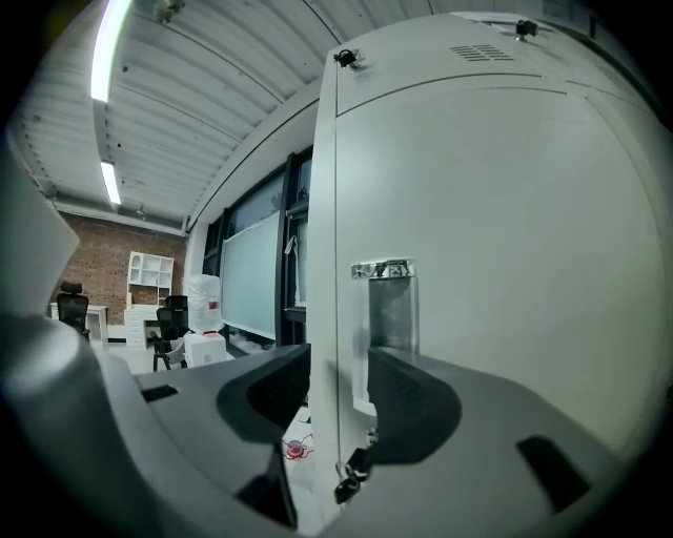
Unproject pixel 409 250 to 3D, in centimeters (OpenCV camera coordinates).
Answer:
(4.3, -1.2, 9.4)

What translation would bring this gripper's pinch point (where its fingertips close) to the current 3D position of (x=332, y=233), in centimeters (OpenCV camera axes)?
(0.1, -8.2, 1.9)

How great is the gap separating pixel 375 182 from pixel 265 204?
6.478 feet

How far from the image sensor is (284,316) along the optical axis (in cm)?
121.4

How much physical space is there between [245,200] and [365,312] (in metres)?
2.67

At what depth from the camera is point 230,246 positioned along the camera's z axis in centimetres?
213.5

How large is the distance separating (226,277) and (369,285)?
2.64 m

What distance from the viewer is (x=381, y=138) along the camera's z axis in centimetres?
11.2

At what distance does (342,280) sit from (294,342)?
1347 mm

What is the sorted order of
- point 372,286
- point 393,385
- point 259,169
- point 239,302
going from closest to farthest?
point 393,385, point 372,286, point 259,169, point 239,302

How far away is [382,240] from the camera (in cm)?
10.4

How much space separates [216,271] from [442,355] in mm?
2955

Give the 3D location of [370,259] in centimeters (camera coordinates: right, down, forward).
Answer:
(2.1, -0.7, 10.6)

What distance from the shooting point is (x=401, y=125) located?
10.3cm

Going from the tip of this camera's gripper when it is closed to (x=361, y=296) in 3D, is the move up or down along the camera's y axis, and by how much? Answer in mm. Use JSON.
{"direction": "up", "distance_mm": 34}

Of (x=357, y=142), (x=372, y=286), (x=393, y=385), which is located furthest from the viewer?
(x=357, y=142)

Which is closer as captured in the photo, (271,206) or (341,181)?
(341,181)

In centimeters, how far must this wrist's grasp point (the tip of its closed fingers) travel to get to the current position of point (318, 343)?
1.9

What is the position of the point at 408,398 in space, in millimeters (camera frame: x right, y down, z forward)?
(29, 55, 53)

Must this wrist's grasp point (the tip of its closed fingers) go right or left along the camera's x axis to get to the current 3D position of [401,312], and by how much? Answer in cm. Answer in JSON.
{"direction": "right", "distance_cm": 4.4}

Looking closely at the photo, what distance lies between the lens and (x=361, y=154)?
12.1 centimetres

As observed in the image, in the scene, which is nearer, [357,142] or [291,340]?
[357,142]

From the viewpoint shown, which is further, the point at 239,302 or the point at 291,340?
the point at 239,302

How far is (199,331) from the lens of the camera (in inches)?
37.41

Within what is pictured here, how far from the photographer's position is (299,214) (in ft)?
4.16

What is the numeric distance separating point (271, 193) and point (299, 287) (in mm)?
1208

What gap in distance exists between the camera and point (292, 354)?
84 millimetres
